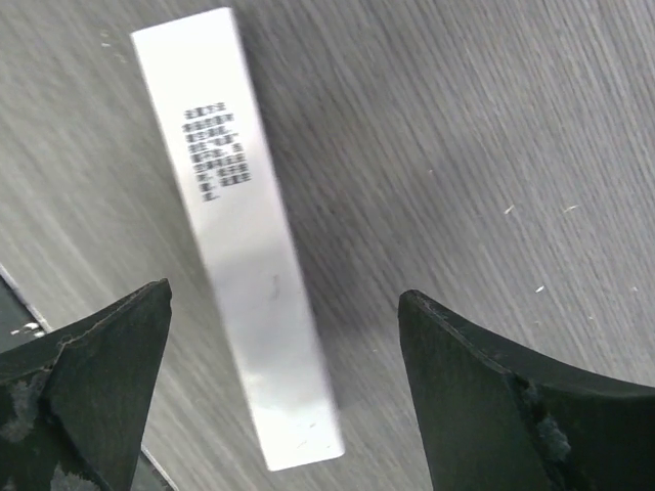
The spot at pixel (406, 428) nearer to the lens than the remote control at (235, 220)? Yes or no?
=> no
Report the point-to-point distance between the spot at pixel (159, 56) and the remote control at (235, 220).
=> 52 mm
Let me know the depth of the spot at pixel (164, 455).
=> 181 mm
